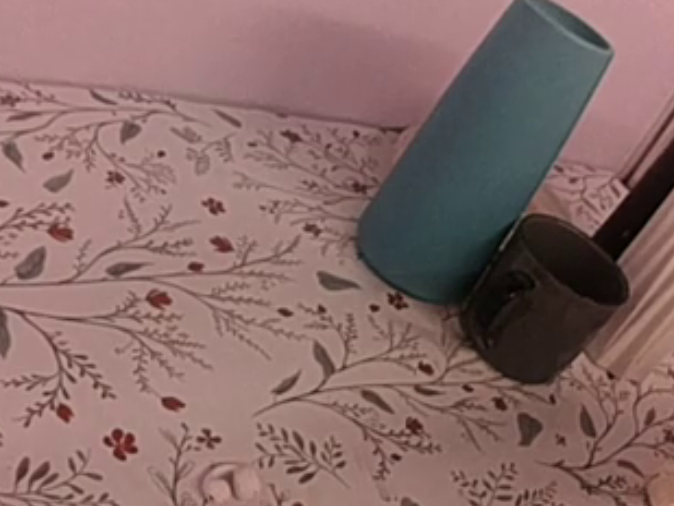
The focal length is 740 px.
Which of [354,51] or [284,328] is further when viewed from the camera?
[354,51]

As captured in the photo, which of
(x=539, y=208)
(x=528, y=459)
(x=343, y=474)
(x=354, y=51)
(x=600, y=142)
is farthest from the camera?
(x=600, y=142)

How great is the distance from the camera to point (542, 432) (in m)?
0.47

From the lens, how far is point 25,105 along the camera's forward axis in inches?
19.91

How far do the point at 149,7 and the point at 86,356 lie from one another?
0.977ft

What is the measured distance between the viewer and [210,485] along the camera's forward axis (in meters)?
0.33

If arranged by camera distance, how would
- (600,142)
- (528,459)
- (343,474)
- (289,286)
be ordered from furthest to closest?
(600,142), (289,286), (528,459), (343,474)

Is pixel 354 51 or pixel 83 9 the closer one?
pixel 83 9

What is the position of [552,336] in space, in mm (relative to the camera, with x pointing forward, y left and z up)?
(468, -140, -54)

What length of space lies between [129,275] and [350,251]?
0.17m

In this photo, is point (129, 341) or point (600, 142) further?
point (600, 142)

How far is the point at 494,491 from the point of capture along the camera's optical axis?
16.11 inches

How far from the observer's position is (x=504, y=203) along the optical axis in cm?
47.2

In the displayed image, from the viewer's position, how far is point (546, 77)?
1.383 feet

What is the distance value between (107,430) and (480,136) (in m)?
0.28

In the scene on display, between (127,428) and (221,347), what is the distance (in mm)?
83

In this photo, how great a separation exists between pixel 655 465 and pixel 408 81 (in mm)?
410

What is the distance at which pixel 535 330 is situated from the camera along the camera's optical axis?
467 mm

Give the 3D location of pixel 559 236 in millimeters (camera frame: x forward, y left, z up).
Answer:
(512, -157, 12)

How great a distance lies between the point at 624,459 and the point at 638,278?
0.14 m

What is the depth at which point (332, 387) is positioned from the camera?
423 millimetres

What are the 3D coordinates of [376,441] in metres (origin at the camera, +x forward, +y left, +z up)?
(0.405, -0.022, -0.105)

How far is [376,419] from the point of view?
1.372 ft
